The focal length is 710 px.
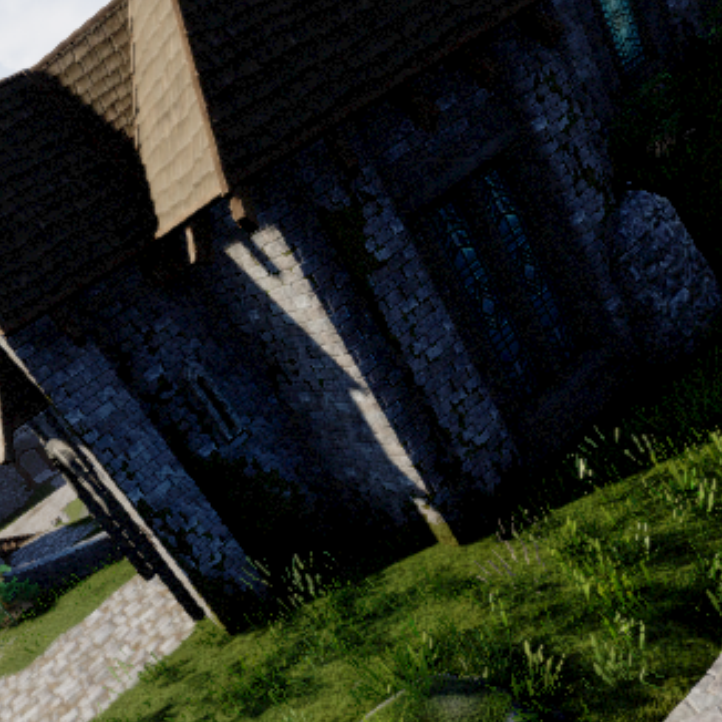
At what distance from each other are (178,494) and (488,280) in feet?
18.9

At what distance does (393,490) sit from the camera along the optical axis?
10797 millimetres

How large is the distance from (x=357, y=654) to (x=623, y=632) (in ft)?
11.7

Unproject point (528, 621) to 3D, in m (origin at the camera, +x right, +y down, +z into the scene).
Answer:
(1.99, 3.15, 8.26)

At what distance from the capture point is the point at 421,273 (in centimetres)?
984

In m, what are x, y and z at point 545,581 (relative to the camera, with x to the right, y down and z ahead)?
(2.31, 2.81, 8.76)

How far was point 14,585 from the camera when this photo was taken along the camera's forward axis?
1757 centimetres

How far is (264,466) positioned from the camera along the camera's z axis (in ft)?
39.1

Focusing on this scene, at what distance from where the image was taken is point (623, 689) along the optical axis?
6.95 metres

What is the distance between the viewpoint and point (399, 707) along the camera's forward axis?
719 cm

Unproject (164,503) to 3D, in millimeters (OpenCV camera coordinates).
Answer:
(-3093, 2270, 10745)

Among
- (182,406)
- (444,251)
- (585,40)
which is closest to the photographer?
(444,251)

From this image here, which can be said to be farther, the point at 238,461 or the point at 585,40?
the point at 585,40

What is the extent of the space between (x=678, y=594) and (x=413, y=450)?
12.3 feet

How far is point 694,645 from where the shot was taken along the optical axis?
23.3 feet

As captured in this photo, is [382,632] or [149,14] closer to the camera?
[382,632]

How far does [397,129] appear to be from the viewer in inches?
394

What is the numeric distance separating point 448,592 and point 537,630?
1.70 meters

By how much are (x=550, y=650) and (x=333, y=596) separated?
3.81 m

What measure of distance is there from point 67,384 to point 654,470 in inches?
328

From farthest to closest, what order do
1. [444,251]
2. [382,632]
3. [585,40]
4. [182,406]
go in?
1. [585,40]
2. [182,406]
3. [444,251]
4. [382,632]

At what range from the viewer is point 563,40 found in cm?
1169

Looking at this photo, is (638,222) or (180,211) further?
(638,222)
